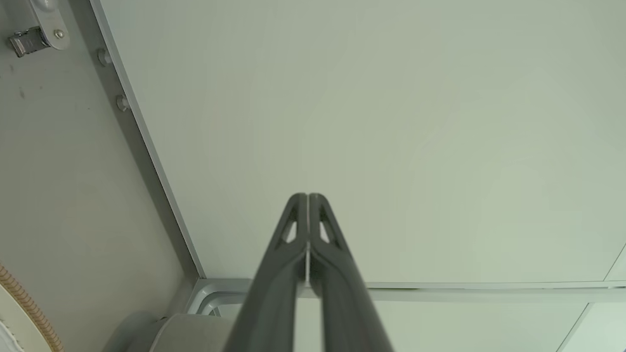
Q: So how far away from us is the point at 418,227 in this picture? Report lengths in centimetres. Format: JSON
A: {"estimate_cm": 75.4}
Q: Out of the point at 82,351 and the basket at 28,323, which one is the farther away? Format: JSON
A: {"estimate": "point at 82,351"}
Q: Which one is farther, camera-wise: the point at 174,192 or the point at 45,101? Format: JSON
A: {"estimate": "point at 174,192"}
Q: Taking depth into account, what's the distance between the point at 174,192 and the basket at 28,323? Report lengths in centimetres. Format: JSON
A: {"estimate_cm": 44.3}
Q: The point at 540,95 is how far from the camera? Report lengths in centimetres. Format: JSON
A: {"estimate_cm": 55.9}
